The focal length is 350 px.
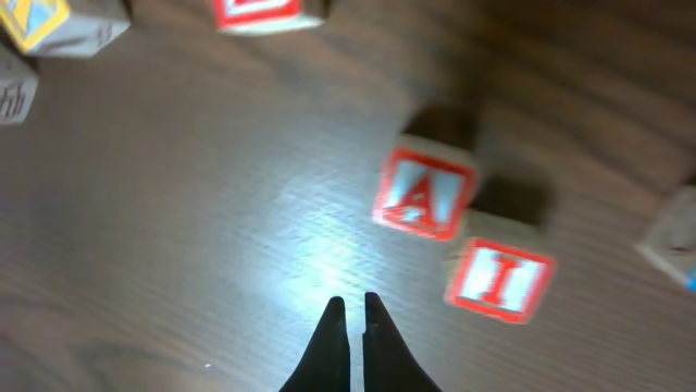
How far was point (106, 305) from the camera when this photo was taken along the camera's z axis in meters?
0.217

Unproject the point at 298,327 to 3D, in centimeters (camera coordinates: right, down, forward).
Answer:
(-2.5, 7.2, 19.2)

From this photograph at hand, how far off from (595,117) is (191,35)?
168 millimetres

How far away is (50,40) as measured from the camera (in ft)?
0.460

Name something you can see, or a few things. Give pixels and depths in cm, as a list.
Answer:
- cube [422, 196]: 12.4 cm

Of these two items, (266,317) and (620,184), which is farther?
(266,317)

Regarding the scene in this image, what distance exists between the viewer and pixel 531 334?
6.48 inches

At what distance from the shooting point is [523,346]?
0.167 m

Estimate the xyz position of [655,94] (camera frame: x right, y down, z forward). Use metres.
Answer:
(0.111, -0.036, 0.125)

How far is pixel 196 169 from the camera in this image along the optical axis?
17.4 cm

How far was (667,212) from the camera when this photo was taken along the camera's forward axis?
0.447 feet

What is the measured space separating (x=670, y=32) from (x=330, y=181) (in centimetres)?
13.4

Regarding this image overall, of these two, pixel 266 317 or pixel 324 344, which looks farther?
pixel 266 317

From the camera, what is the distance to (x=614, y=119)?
0.130 metres

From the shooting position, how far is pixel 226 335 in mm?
204

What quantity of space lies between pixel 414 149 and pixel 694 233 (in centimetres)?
11.7
